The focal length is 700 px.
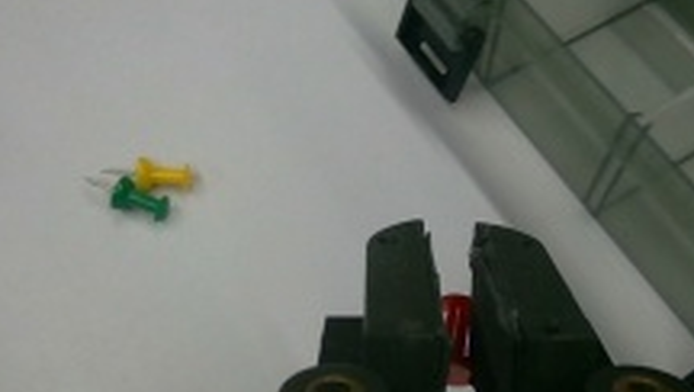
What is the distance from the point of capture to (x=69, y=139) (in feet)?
0.648

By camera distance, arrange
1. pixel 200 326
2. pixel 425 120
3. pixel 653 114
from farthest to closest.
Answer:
pixel 425 120 > pixel 200 326 > pixel 653 114

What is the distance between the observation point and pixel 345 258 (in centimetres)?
17.6

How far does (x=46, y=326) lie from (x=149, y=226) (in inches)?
1.35

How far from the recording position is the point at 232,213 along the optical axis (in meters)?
0.184

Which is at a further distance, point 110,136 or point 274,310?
point 110,136

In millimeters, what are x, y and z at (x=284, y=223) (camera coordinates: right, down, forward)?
(-16, 7, 182)

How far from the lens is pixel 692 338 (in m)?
0.162

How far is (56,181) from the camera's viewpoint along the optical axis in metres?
0.191

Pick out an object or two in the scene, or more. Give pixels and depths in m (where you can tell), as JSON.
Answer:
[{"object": "red pushpin", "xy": [451, 332]}, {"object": "yellow pushpin", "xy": [162, 175], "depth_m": 0.185}]

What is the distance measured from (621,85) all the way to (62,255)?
15.9 cm

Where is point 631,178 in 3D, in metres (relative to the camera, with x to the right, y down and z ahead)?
(0.063, -0.004, 0.152)

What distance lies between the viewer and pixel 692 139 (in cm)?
17.3

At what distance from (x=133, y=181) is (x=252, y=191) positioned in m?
0.030

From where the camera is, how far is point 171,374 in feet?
0.539

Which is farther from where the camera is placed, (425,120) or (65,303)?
(425,120)

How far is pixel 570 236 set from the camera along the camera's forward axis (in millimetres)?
176

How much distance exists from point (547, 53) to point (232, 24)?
0.328 feet
